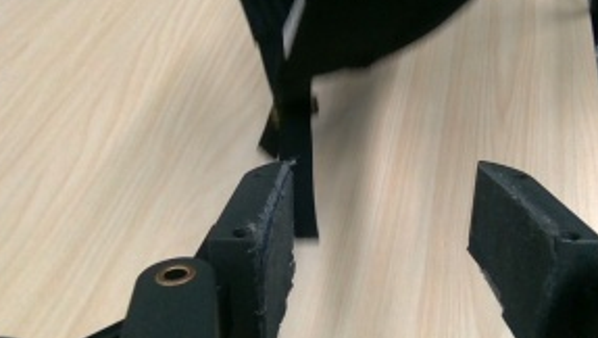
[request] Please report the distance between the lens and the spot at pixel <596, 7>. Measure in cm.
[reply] Roughly 34.3 centimeters.
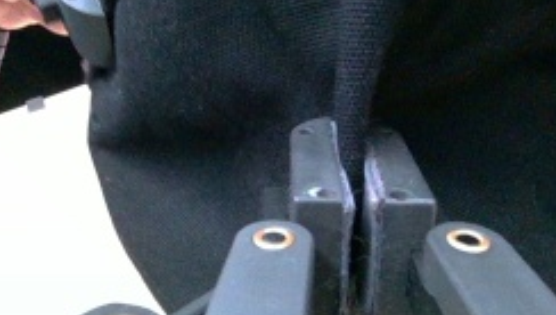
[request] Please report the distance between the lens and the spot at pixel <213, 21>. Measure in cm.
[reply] Roughly 11.5 centimeters.
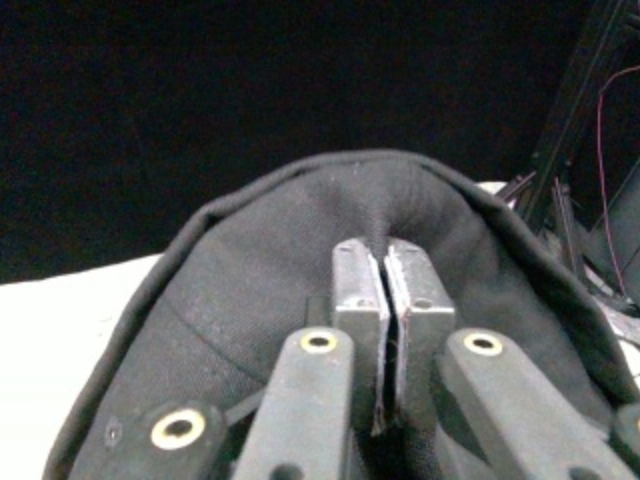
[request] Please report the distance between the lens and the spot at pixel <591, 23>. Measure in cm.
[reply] Roughly 106.5 centimeters.
